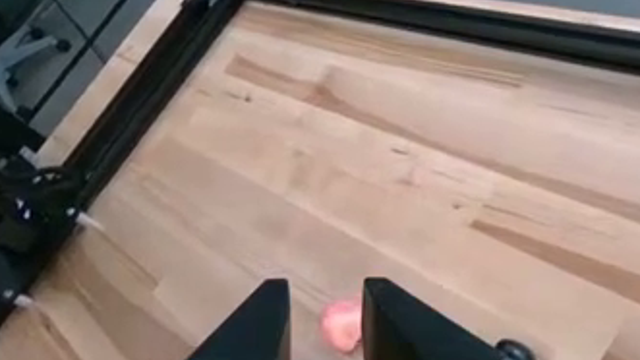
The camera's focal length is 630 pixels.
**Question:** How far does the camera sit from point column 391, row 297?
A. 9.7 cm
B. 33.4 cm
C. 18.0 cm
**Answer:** A.

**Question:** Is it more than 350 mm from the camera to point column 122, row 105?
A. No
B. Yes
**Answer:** B.

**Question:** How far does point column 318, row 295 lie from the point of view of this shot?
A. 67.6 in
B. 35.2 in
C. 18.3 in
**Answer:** C.

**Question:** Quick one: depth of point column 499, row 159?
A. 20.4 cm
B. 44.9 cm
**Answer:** B.

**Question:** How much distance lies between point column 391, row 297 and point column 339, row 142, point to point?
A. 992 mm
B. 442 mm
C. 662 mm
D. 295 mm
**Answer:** B.

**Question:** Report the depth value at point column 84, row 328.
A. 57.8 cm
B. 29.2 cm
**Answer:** A.

